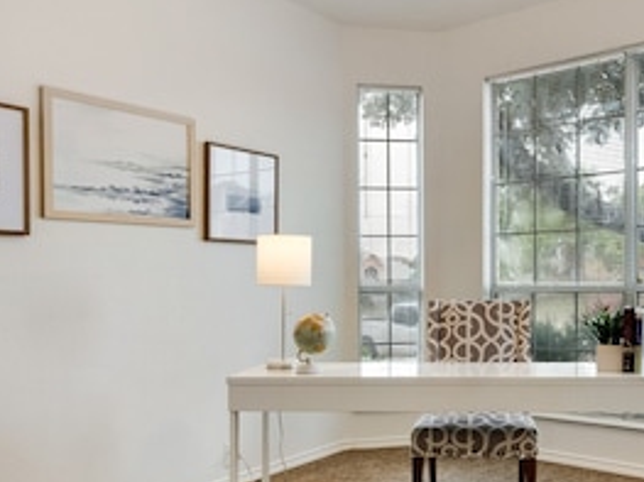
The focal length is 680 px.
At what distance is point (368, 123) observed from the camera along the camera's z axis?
4.63 meters

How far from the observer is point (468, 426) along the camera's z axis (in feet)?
9.22

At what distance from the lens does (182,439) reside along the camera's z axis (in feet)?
11.6

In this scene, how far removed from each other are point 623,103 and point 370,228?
178 cm

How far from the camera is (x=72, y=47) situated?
3.24 m

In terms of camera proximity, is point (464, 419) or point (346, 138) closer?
point (464, 419)

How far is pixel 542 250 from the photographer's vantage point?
4101 millimetres

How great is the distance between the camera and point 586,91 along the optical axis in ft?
12.9

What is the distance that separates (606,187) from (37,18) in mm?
2972

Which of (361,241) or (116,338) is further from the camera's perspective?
(361,241)

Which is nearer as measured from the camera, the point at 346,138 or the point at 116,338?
the point at 116,338

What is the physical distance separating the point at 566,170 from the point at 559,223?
334 mm

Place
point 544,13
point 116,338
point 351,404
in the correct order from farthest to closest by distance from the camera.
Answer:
point 544,13
point 116,338
point 351,404

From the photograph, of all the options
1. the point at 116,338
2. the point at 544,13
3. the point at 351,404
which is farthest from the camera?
the point at 544,13

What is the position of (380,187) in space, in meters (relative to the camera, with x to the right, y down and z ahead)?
(0.43, -0.35, 4.59)

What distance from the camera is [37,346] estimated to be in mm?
3037

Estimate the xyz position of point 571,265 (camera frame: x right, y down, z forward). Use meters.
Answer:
(1.55, 0.15, 3.96)

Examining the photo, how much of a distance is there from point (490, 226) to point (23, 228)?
2.64 meters

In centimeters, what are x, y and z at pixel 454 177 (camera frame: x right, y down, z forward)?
(90, -41, 440)

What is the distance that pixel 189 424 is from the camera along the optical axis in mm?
3592

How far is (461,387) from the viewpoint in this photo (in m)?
2.49

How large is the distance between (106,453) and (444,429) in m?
1.54

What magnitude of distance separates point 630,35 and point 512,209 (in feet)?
4.07
